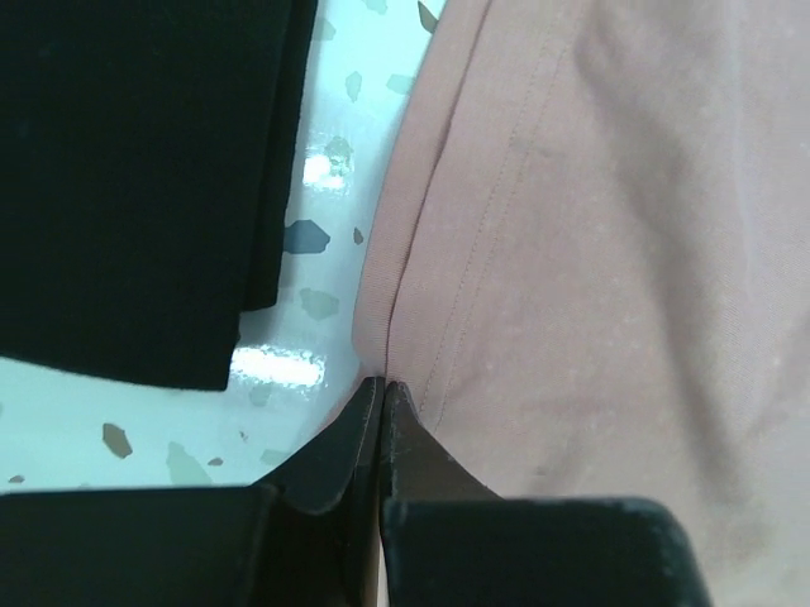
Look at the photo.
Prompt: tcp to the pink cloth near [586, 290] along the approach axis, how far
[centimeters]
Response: Roughly 3.5 cm.

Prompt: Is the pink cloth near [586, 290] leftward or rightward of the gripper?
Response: My answer: right.

